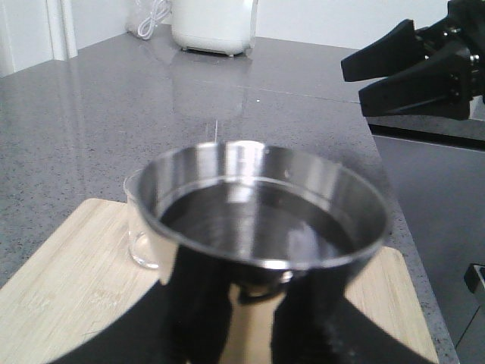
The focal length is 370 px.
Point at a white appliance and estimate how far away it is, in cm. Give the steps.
Position in the image: (209, 26)
Edge pixels: (172, 28), (255, 28)
Apparent size = 255 - 172 = 83 px
Physical size ≈ 20.5 cm
Distance = focal length · physical size / apparent size = 370 · 20.5 / 83 = 91.4 cm
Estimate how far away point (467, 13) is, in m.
0.28
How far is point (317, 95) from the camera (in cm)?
74.2
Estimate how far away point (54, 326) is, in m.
0.22
